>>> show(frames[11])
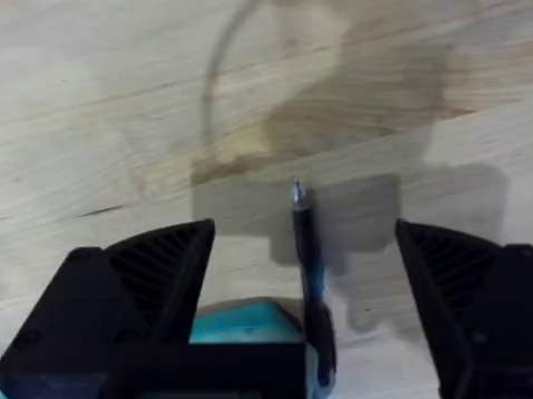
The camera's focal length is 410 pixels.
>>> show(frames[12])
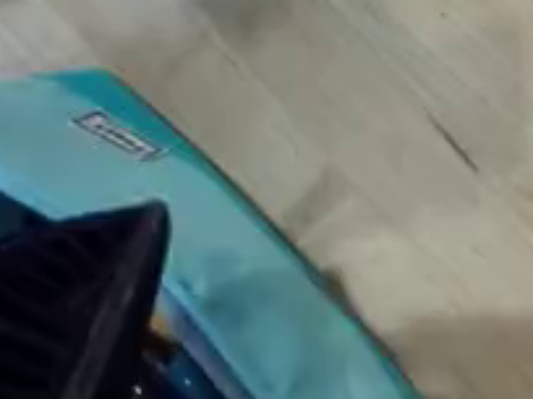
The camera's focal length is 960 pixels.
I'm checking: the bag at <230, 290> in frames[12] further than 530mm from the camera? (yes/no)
no
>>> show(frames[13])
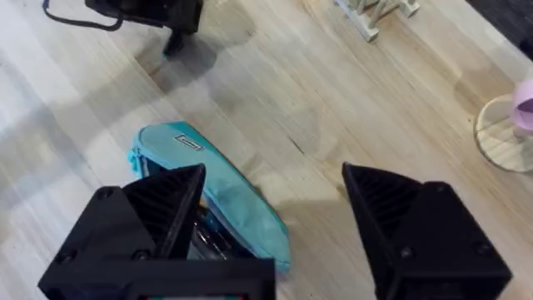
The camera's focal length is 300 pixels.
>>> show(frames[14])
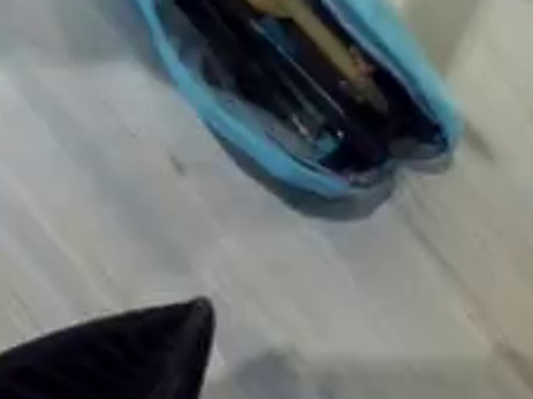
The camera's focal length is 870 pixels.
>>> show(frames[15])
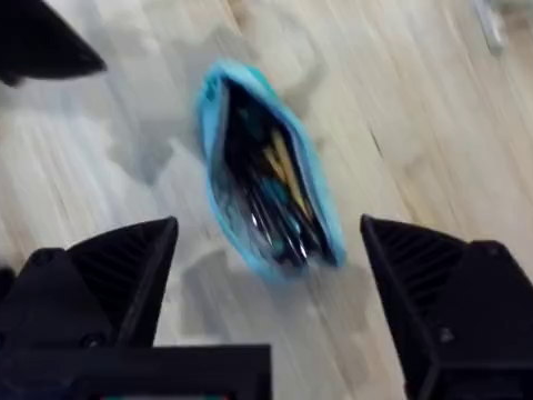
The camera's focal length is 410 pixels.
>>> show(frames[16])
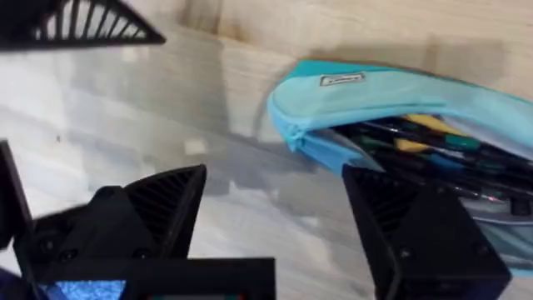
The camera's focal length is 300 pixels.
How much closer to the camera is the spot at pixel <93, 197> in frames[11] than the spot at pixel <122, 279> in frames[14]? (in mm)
183mm
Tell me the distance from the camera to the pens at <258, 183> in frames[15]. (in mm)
401mm
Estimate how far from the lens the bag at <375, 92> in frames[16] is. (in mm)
204mm
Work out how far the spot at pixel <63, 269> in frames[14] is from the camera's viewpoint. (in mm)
457mm
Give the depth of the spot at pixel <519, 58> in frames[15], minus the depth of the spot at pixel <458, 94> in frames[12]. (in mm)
75mm
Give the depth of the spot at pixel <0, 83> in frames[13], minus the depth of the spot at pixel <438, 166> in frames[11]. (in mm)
204mm
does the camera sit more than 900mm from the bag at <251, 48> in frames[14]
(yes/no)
no
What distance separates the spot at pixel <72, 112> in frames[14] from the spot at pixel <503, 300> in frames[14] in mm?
243mm
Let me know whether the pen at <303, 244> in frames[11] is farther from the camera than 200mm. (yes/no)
yes
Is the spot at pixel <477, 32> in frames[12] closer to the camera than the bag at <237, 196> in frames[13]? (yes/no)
no
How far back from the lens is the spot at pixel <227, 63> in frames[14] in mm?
433mm
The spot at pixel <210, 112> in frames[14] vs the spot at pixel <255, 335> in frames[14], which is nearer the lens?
the spot at pixel <210, 112> in frames[14]
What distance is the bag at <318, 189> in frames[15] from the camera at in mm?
367mm
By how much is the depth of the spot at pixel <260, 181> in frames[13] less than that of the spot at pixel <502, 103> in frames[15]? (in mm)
69mm
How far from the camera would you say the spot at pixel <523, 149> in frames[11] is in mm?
220mm
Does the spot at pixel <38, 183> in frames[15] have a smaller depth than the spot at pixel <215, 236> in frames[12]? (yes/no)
no
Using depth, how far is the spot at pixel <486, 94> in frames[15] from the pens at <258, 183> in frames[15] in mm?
289mm
